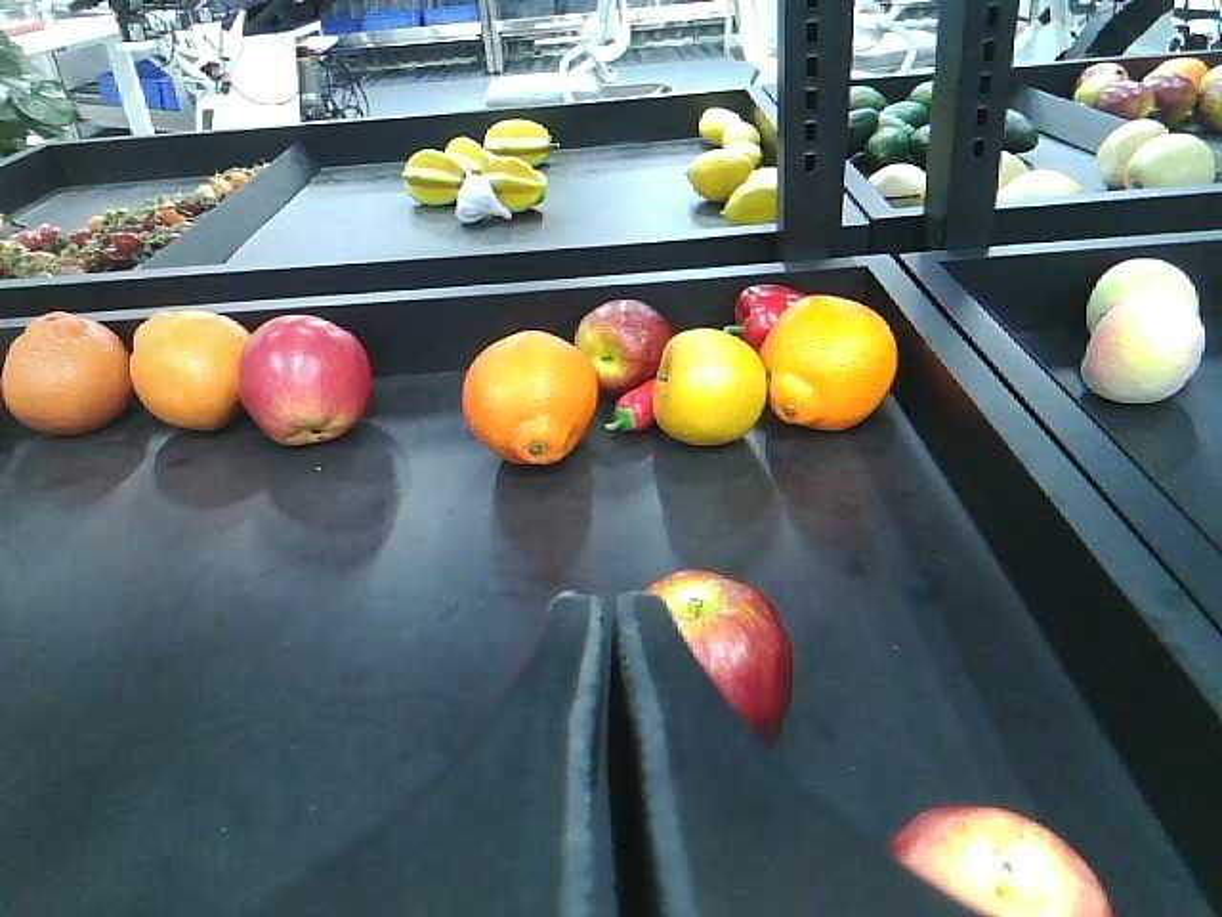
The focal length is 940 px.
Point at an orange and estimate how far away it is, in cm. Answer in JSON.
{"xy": [527, 386], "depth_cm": 63.9}
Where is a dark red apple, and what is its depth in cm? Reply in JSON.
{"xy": [736, 635], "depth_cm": 39.0}
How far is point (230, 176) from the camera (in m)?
1.336
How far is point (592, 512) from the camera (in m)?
0.622
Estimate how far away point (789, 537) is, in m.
0.578
